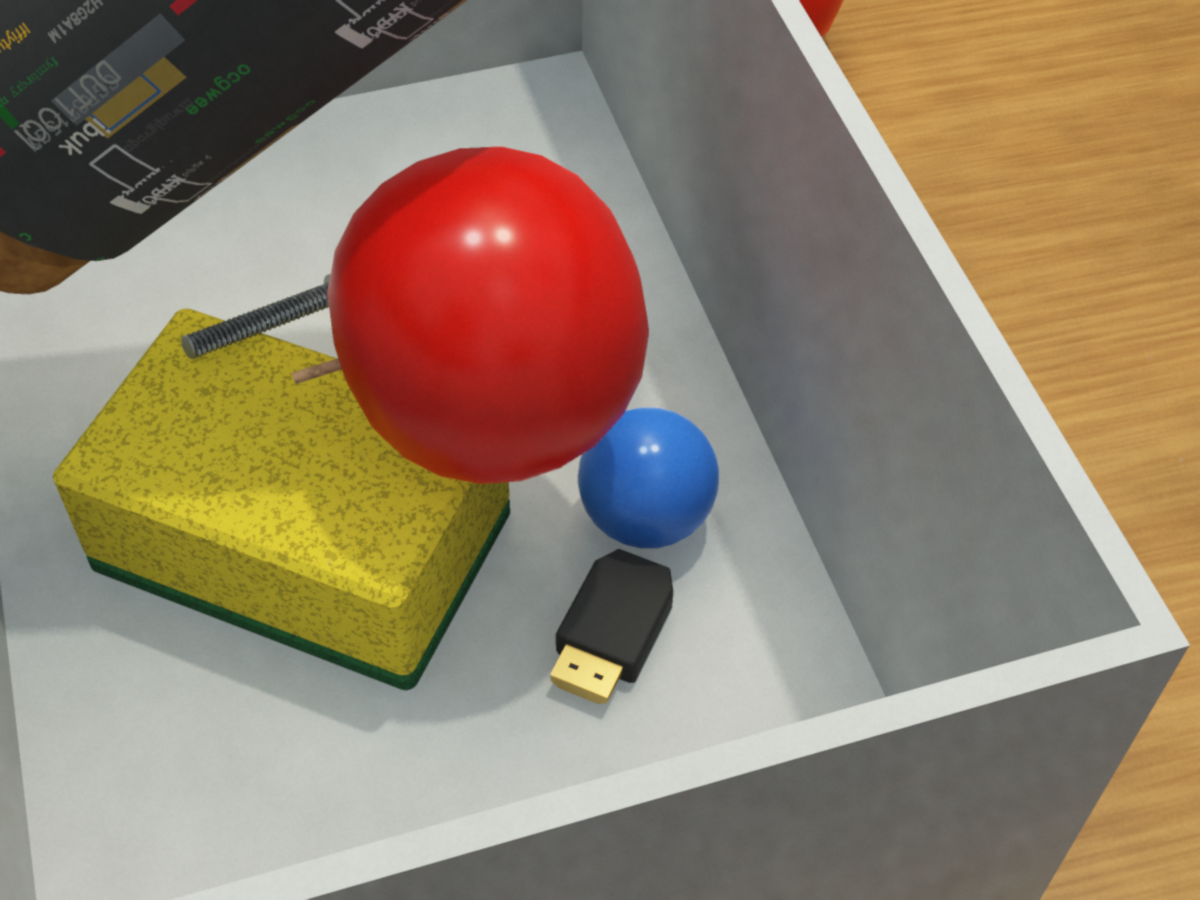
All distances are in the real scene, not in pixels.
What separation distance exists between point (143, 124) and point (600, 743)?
16.4 cm

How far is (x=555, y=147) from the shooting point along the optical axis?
484 millimetres

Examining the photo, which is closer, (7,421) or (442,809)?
(442,809)

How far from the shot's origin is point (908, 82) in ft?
1.668

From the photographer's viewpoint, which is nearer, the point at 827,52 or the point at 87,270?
the point at 827,52

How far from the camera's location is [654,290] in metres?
0.451

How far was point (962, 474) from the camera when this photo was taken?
30.4cm

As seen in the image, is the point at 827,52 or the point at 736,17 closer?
the point at 827,52

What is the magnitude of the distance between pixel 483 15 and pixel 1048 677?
1.014 feet

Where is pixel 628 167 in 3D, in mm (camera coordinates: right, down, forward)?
(8, -82, 480)

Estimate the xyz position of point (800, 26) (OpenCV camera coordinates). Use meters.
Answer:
(0.041, -0.087, 0.337)

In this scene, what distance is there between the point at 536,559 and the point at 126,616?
0.319ft

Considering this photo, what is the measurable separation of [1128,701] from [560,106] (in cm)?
29.1

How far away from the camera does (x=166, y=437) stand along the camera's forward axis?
369mm

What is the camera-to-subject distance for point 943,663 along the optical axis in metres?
0.336

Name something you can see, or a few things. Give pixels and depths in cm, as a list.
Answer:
- ball (649, 479): 37.5 cm
- bolt (256, 321): 38.4 cm

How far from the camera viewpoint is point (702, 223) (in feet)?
1.406

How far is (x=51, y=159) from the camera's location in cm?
30.5
